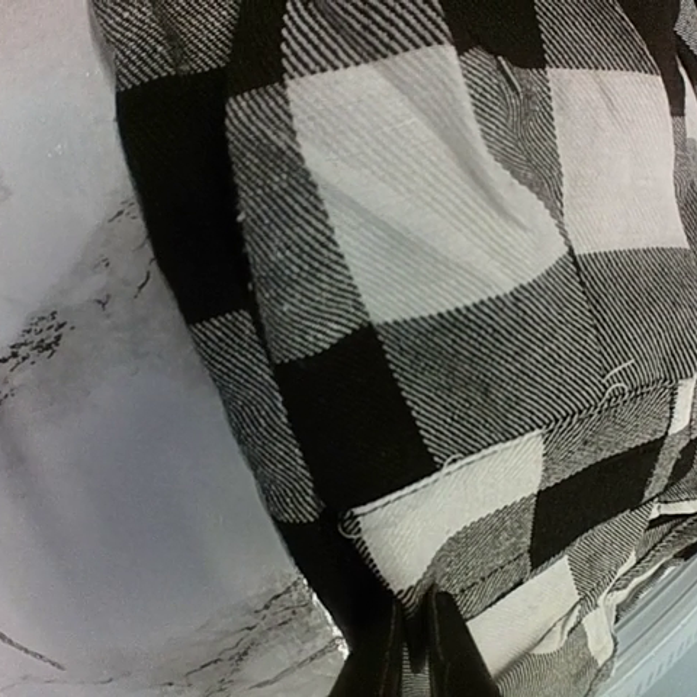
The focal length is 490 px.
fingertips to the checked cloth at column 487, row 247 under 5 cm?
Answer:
no
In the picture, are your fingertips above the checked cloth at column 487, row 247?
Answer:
no
